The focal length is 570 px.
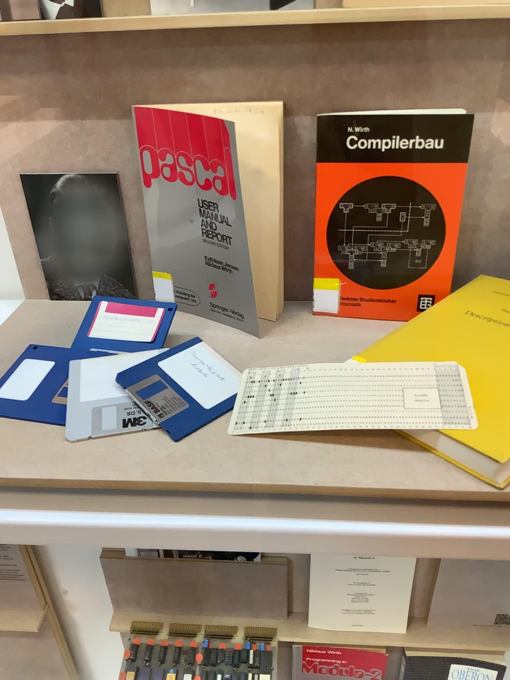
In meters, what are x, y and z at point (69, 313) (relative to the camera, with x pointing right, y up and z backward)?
(-0.21, 0.02, -0.65)

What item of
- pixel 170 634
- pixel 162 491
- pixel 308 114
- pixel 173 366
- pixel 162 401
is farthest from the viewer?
pixel 170 634

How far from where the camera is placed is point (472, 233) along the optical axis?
0.62m

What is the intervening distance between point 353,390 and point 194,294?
0.76 feet

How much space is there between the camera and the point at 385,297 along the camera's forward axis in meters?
0.61

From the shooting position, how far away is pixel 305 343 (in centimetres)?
57

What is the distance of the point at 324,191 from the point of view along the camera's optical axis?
0.58 m

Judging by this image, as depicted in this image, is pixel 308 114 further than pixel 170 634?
No

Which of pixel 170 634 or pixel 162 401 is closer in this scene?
pixel 162 401

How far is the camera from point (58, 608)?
3.66 ft

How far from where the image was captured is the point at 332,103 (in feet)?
1.80

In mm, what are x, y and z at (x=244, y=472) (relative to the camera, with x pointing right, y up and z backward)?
(-7, -103, -416)

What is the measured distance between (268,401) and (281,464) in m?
0.07

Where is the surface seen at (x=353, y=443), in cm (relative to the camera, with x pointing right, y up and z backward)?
(8, -9, -44)

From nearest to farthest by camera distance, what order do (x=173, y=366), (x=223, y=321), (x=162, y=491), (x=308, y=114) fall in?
(x=162, y=491) < (x=173, y=366) < (x=308, y=114) < (x=223, y=321)

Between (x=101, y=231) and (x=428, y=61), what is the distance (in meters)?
0.38

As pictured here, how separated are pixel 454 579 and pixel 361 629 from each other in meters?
0.19

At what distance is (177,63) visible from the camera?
0.54 meters

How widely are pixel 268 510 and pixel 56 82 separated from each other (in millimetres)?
451

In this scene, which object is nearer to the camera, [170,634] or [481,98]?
[481,98]

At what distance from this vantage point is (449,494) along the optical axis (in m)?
0.39

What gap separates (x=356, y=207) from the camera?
583mm

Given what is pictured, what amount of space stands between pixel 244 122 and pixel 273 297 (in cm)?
19
